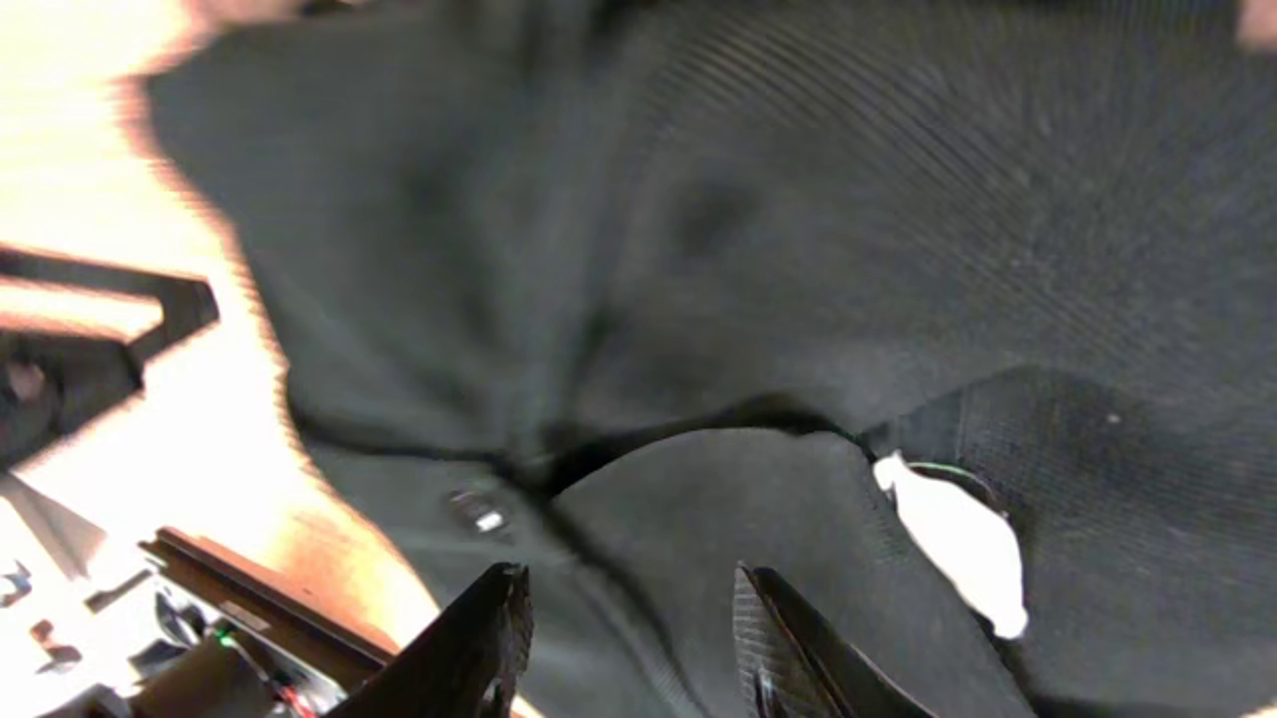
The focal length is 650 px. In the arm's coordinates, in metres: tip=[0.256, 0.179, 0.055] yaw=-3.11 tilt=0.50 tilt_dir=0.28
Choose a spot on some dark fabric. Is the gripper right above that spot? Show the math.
Dark fabric: at (858, 226)
Where the gripper would land: (772, 378)
Gap right in the image ≈ 0.012 m
Gap up in the image ≈ 0.039 m
Image right, in the arm's axes = (cos(yaw), sin(yaw)) = (cos(-3.11), sin(-3.11)) = (-1.000, -0.032)
Image up, in the arm's axes = (-sin(yaw), cos(yaw)) = (0.032, -1.000)
Move = gap right × image right + gap up × image up = 0.012 × (-1.000, -0.032) + 0.039 × (0.032, -1.000) = (-0.011, -0.039) m
Target = tip + move = (0.256, 0.179) + (-0.011, -0.039) = (0.245, 0.140) m
Distance to move = √((-0.011)² + (-0.039)²) = 0.041 m
Lined up (within 0.02 m)? 0.041 ≥ 0.02, so no
